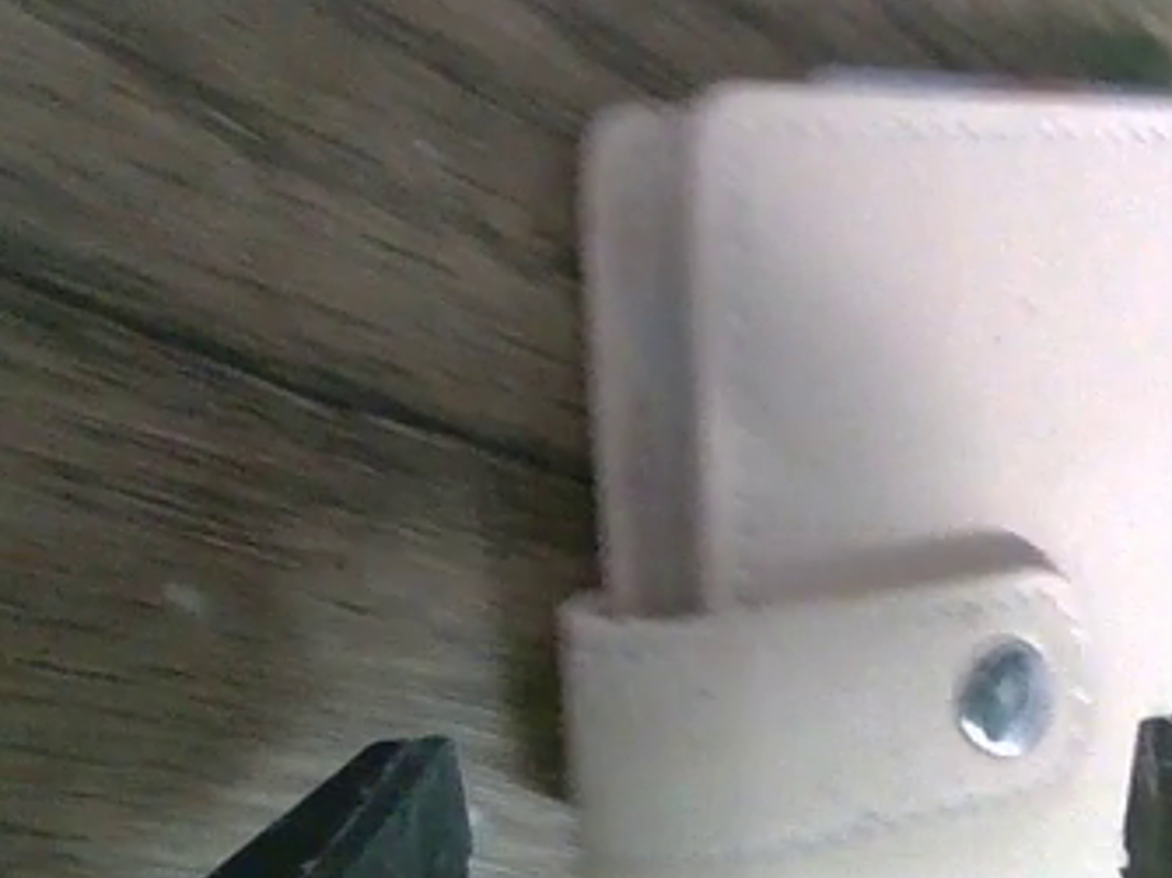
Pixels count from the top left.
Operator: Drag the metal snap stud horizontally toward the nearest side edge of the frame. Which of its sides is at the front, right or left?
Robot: Right.
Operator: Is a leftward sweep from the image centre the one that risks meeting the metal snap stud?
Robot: No.
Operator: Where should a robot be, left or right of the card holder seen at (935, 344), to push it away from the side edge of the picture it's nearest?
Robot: Right.
